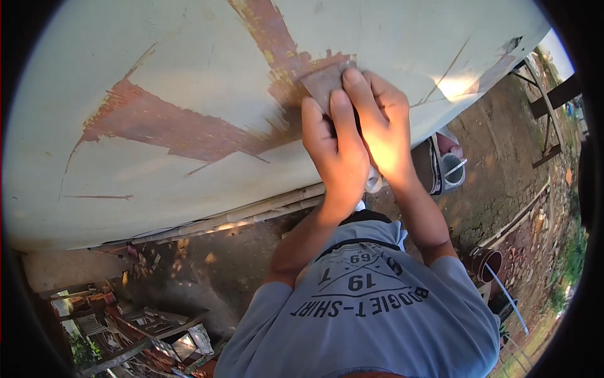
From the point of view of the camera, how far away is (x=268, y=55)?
129 mm

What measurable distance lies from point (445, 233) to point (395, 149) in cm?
23.5

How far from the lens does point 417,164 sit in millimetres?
839

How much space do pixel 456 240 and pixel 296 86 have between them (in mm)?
2028

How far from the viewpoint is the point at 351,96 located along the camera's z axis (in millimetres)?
170

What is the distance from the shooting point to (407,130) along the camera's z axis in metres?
0.179

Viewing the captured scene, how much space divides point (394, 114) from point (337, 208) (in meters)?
0.124

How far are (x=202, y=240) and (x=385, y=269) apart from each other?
82.07 inches

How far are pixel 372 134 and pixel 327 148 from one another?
0.048 m

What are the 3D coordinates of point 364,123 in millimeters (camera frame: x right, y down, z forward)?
(63, -59, 176)

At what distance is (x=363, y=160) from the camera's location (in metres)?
0.187

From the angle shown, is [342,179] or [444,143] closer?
[342,179]

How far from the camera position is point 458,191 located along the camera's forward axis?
1447 mm

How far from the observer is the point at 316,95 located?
0.176 meters

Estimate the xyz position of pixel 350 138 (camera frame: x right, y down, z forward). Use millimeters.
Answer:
(49, -44, 181)

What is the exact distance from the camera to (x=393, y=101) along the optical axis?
164 mm

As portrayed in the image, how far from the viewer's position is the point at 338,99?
173 mm

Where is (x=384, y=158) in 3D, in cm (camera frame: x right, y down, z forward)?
(9.0, -2.7, 19.3)

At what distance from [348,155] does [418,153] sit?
0.822m
